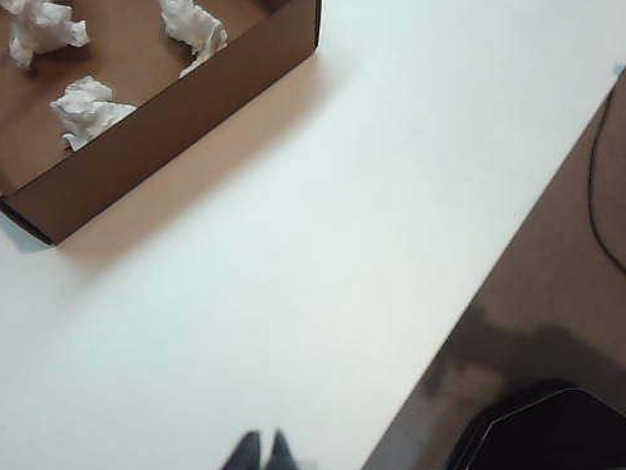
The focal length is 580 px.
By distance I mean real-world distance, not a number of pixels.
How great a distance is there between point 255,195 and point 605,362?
0.926 meters

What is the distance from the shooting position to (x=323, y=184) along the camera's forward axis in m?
0.343

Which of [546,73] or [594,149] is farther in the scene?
[594,149]

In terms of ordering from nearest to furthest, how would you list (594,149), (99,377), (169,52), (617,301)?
(99,377)
(169,52)
(617,301)
(594,149)

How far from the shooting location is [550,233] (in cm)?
111.4

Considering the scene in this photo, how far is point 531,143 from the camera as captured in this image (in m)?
0.353

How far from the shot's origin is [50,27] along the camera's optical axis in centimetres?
33.7

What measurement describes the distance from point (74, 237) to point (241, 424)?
140 millimetres

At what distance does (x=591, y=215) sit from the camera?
112.8cm

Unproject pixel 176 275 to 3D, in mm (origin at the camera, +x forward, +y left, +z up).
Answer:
(323, 76, -23)

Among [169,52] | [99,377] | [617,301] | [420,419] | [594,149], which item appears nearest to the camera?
[99,377]

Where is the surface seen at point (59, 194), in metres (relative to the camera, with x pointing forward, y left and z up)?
(0.293, 0.128, 0.021)

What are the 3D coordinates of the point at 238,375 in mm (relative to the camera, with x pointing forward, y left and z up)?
(305, 39, -73)

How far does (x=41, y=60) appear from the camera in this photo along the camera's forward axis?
1.197ft

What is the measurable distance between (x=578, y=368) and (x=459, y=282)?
0.836 metres

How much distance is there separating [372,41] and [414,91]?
4.6cm

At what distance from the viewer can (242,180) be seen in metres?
0.343

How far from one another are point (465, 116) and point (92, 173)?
0.726 feet

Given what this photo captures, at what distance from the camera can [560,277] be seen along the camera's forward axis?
108.7 cm

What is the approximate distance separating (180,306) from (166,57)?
16.0 centimetres

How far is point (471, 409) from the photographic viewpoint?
3.297 ft

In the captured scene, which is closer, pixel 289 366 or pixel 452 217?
pixel 289 366

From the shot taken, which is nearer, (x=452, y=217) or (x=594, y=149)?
(x=452, y=217)
